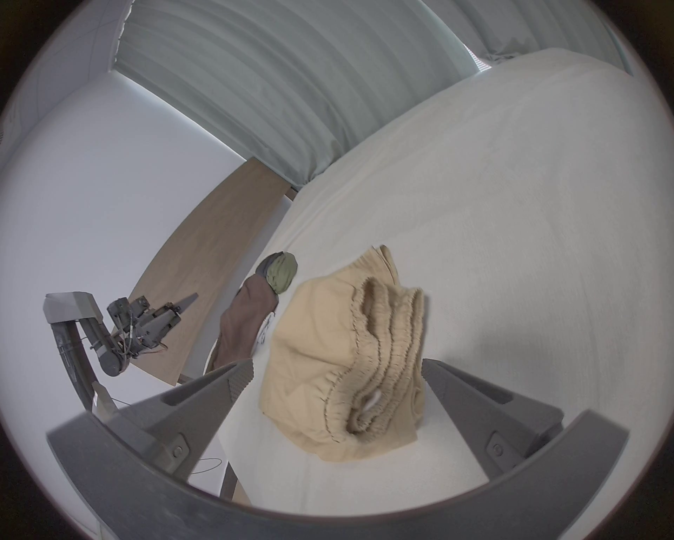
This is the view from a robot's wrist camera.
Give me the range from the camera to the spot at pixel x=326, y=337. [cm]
Its depth is about 23.0 cm.

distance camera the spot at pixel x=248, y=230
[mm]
That's 1049 mm.

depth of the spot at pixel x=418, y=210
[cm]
26.3 cm.

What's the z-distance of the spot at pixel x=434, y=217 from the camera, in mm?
230 mm.

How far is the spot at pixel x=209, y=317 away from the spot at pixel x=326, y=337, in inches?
It comes to 34.4 in.

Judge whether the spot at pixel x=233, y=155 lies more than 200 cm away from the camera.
No

